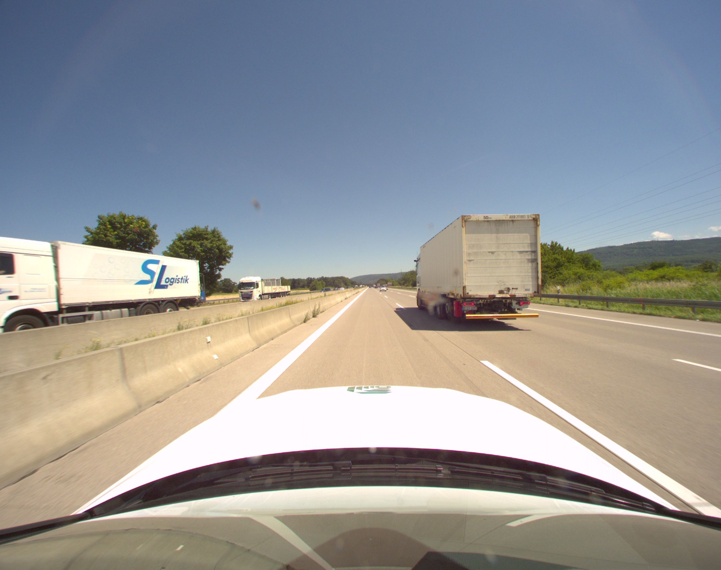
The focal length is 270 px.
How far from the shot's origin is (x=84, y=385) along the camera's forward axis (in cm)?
294

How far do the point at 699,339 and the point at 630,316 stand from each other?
5.65m

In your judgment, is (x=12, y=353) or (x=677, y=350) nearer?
(x=12, y=353)

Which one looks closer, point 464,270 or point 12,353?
point 12,353

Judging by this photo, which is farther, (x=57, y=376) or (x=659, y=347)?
(x=659, y=347)

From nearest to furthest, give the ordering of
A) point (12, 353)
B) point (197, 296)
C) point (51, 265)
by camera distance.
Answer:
point (12, 353) < point (51, 265) < point (197, 296)

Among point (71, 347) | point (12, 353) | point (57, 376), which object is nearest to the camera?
point (57, 376)

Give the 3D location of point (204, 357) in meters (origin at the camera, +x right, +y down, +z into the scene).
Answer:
(-2.94, 1.33, 4.93)

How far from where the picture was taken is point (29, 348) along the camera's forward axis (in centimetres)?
423

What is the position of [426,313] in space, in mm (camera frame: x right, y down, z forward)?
(3226, 1585, 14292)

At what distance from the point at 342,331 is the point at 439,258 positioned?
5.51m

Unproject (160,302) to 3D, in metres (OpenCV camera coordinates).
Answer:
(-11.06, 0.99, 14.51)

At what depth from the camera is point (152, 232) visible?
29595 mm

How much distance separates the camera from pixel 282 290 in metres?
48.0

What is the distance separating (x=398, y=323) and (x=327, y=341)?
4.08m

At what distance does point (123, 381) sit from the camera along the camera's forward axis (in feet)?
11.1

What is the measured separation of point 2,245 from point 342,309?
14.2 m

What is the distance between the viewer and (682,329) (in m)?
8.41

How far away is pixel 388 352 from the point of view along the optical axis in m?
6.07

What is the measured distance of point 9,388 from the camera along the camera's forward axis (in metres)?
2.34

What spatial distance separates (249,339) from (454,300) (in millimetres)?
7118

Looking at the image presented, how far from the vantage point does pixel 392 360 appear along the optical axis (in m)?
5.43

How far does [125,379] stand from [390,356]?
4.28 metres
